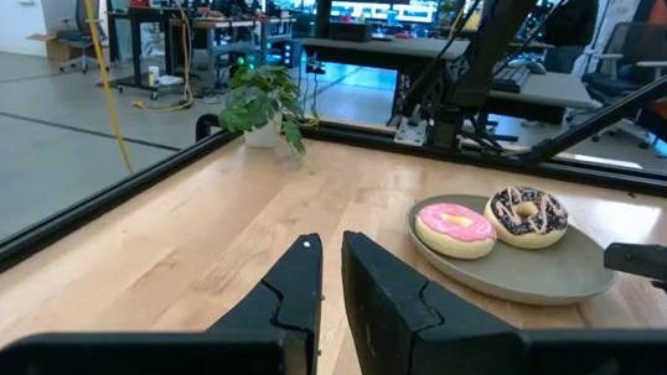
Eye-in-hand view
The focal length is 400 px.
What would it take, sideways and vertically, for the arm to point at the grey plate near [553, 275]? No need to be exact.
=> Approximately 0.25 m to the right and 0.18 m down.
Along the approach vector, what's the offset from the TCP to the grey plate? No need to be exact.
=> I'd say 0.24 m.
